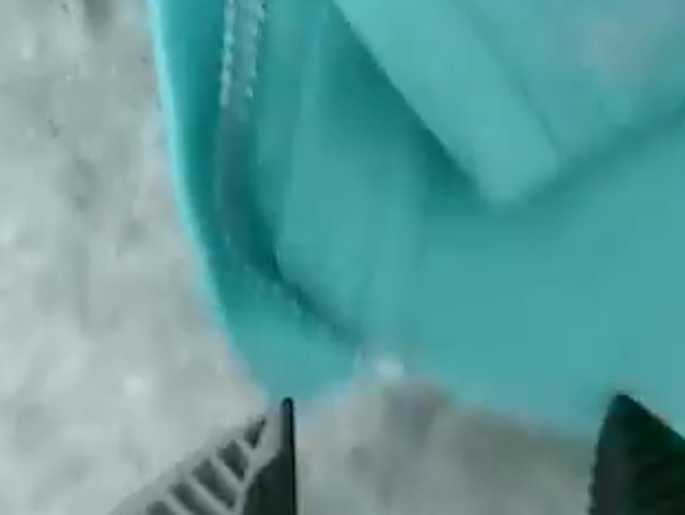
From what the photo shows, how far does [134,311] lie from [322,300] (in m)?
0.03

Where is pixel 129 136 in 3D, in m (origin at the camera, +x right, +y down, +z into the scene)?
(-0.029, -0.016, 0.138)

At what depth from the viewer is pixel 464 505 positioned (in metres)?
0.15

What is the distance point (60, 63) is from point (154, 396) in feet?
0.16

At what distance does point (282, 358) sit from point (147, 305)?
0.02 meters

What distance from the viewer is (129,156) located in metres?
0.14

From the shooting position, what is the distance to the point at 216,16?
129mm

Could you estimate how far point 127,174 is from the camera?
139 mm

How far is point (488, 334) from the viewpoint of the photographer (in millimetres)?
138

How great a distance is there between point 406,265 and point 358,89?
24 mm

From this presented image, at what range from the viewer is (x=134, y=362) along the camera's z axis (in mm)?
146

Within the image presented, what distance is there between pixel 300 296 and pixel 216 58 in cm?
3.4

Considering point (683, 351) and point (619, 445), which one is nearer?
point (619, 445)

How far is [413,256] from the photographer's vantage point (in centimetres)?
13.6

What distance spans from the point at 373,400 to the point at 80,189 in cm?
5.1

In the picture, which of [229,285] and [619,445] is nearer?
[619,445]

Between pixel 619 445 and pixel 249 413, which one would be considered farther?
pixel 249 413

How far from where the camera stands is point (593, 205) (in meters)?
0.14

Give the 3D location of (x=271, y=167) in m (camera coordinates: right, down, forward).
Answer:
(-0.009, -0.012, 0.134)

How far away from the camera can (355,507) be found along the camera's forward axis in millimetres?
151

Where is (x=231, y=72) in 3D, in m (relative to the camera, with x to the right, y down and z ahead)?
(-0.014, -0.024, 0.131)
